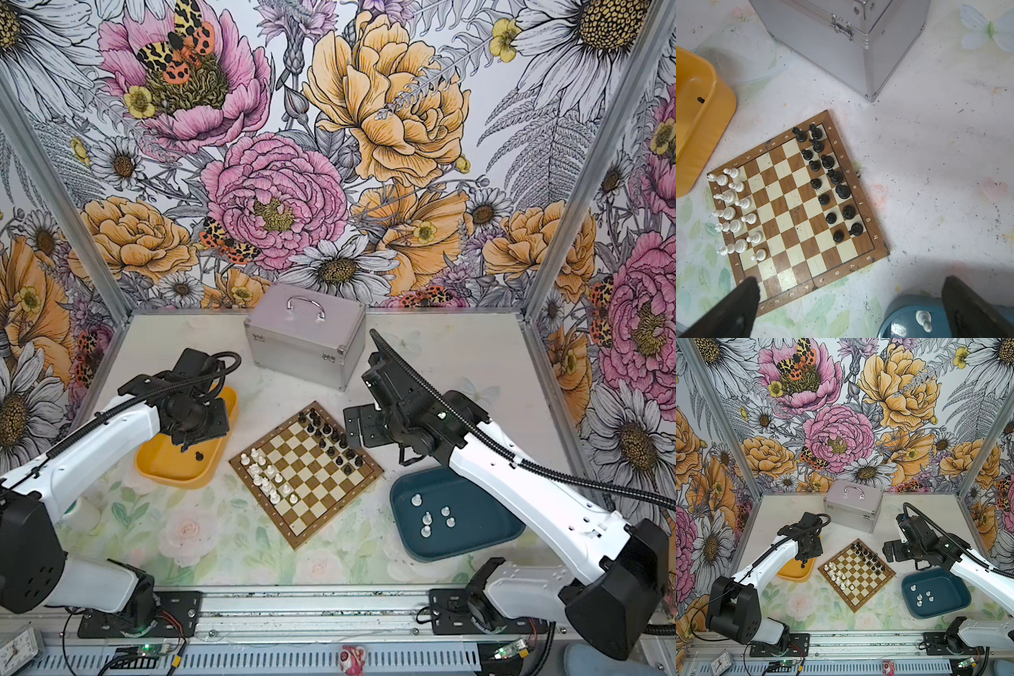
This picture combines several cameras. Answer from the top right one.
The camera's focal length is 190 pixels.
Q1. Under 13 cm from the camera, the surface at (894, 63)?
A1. No.

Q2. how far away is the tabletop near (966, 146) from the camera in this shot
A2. 28.9 cm.

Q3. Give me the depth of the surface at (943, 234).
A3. 27.0 cm.

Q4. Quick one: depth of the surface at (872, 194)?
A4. 30.0 cm.

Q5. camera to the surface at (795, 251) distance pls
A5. 28.8 cm.

